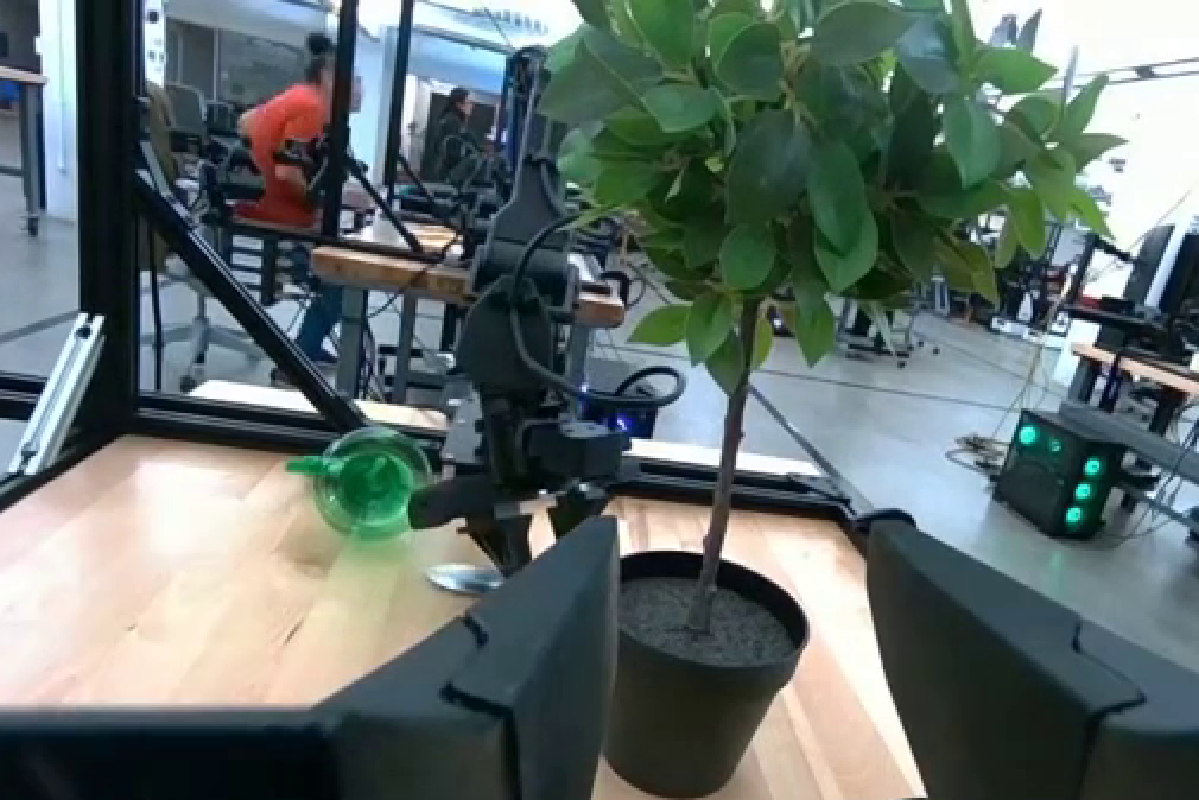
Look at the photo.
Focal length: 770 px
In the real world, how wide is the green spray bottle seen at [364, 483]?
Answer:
8.6 centimeters
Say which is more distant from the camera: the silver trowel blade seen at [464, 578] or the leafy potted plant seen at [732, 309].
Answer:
the silver trowel blade
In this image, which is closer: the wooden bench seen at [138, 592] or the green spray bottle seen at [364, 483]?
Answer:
the wooden bench
